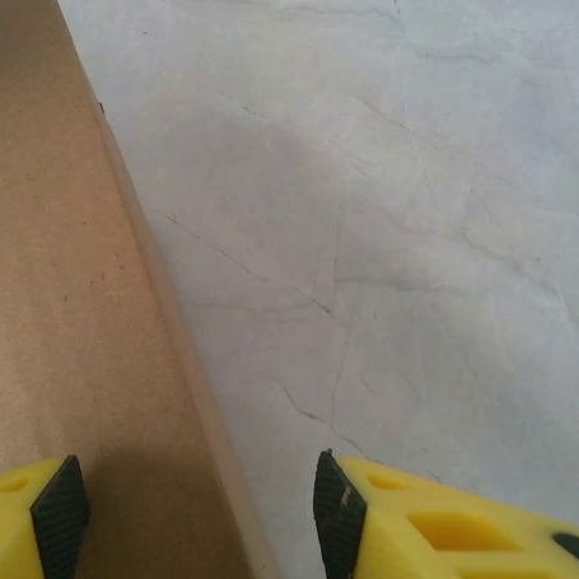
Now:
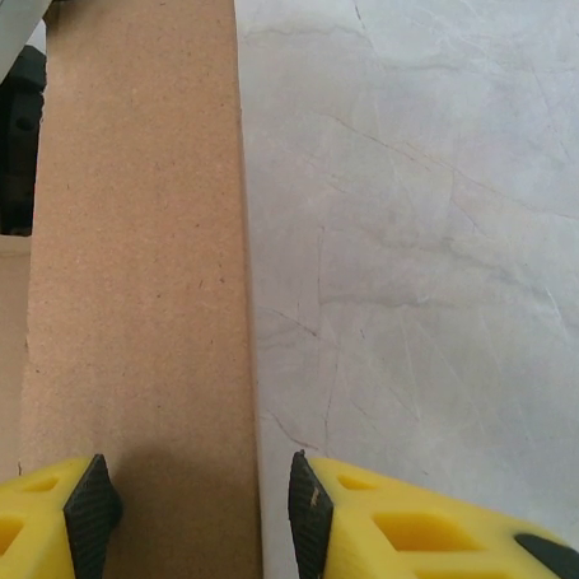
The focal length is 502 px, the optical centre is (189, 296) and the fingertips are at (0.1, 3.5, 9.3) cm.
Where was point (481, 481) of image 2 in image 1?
[476, 461]
